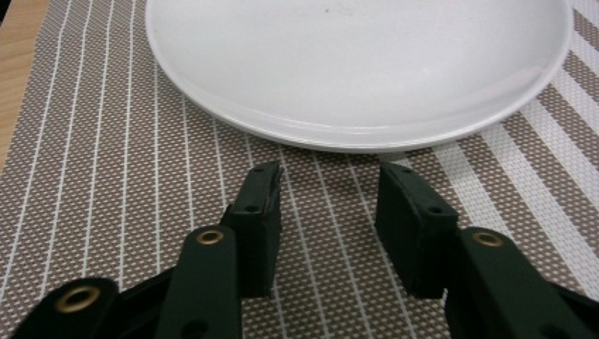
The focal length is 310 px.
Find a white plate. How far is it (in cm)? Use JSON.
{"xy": [338, 75], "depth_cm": 14.1}
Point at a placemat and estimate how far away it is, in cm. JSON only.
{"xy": [126, 170], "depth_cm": 12.6}
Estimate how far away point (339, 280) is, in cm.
10.2
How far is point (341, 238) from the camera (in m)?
0.109
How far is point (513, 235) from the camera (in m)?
0.108
